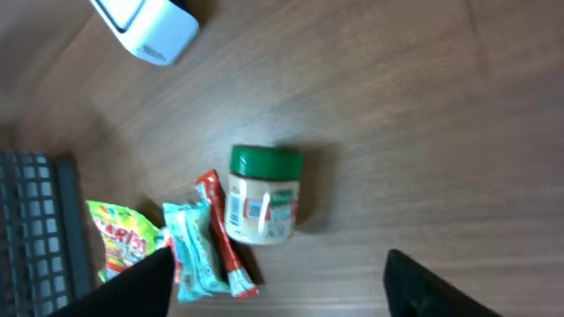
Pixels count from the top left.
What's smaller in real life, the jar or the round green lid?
round green lid

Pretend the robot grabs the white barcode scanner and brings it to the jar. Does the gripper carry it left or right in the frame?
right

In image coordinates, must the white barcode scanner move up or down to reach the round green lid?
down

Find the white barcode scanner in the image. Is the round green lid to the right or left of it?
right

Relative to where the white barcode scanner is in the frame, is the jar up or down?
down

